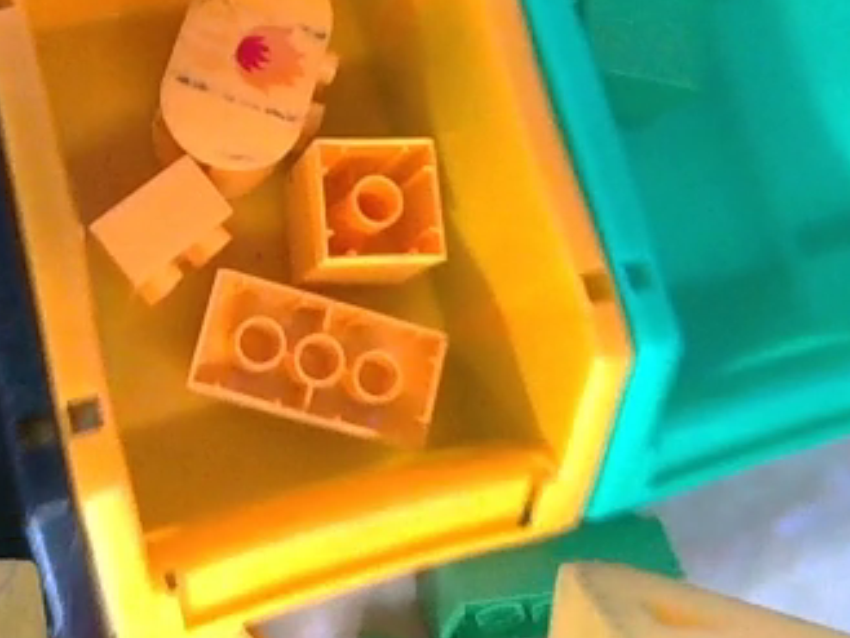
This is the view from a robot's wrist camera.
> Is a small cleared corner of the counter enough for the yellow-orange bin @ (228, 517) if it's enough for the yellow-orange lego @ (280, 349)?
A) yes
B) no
B
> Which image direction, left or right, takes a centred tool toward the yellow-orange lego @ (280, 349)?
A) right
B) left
B
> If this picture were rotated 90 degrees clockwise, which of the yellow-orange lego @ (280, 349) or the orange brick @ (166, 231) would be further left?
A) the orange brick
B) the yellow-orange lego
B
